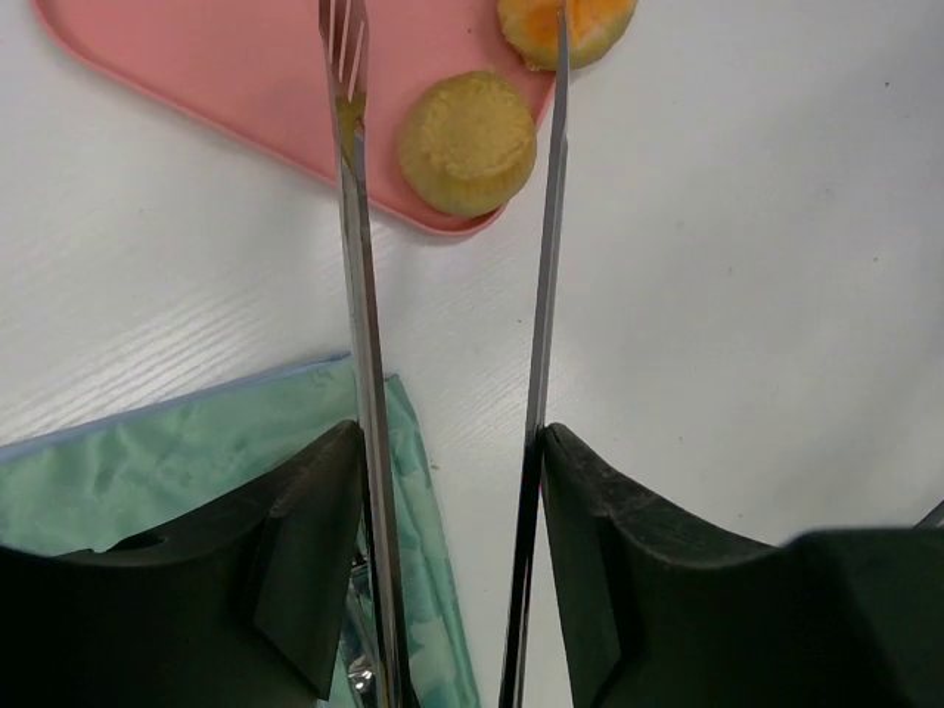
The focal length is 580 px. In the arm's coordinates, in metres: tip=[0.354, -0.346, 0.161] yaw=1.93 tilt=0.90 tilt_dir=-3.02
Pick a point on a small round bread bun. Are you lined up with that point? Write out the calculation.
Small round bread bun: at (466, 140)
Spot straight below the gripper: (382, 389)
Gap right in the image ≈ 0.033 m
Gap up in the image ≈ 0.110 m
Image right, in the arm's axes = (cos(yaw), sin(yaw)) = (cos(1.93), sin(1.93)) = (-0.352, 0.936)
Image up, in the arm's axes = (-sin(yaw), cos(yaw)) = (-0.936, -0.352)
Move = gap right · image right + gap up · image up = 0.033 · (-0.352, 0.936) + 0.110 · (-0.936, -0.352) = (-0.115, -0.008) m
Target = tip + move = (0.354, -0.346) + (-0.115, -0.008) = (0.239, -0.354) m
Length of the move = √((-0.115)² + (-0.008)²) = 0.115 m
Lined up (within 0.02 m)? 0.115 ≥ 0.02, so no
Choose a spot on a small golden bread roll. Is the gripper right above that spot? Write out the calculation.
Small golden bread roll: at (592, 44)
Spot straight below the gripper: (382, 389)
Gap right in the image ≈ 0.090 m
Gap up in the image ≈ 0.158 m
Image right, in the arm's axes = (cos(yaw), sin(yaw)) = (cos(1.93), sin(1.93)) = (-0.352, 0.936)
Image up, in the arm's axes = (-sin(yaw), cos(yaw)) = (-0.936, -0.352)
Move = gap right · image right + gap up · image up = 0.090 · (-0.352, 0.936) + 0.158 · (-0.936, -0.352) = (-0.180, 0.029) m
Target = tip + move = (0.354, -0.346) + (-0.180, 0.029) = (0.174, -0.317) m
Length of the move = √((-0.180)² + 0.029²) = 0.182 m
Lined up (within 0.02 m)? 0.182 ≥ 0.02, so no
